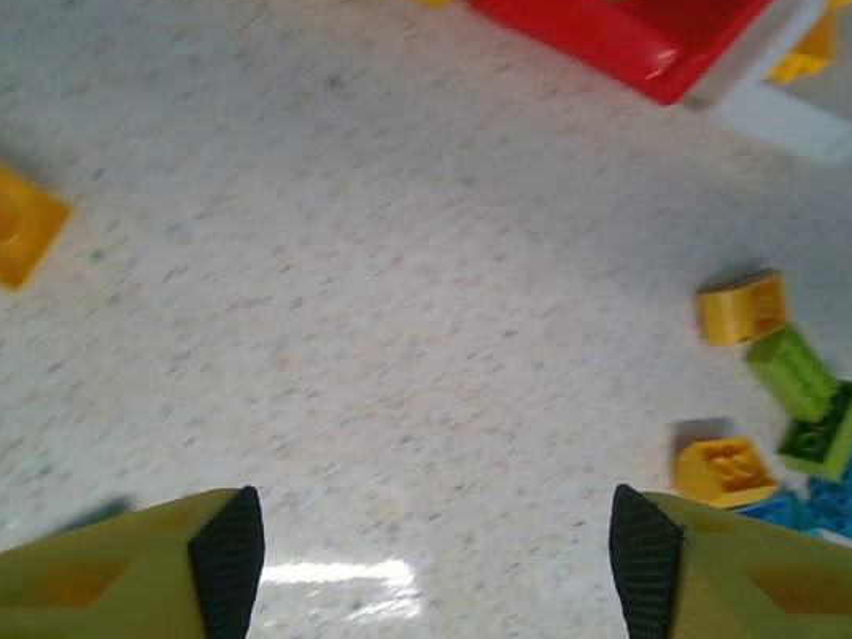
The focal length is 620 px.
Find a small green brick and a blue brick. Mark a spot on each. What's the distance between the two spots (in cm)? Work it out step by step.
Small green brick: pixel (784, 363), depth: about 37.2 cm
Blue brick: pixel (840, 506), depth: about 39.4 cm
Offset in the image plane: about 10.6 cm
Depth offset = 39.4 - 37.2 = 2.2 cm
Distance = sqrt(offset in the image plane^2 + depth offset^2) = sqrt(10.6^2 + 2.2^2) = 10.8 cm
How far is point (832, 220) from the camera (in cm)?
42.1
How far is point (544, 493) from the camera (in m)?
0.308
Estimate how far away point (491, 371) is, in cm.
29.2
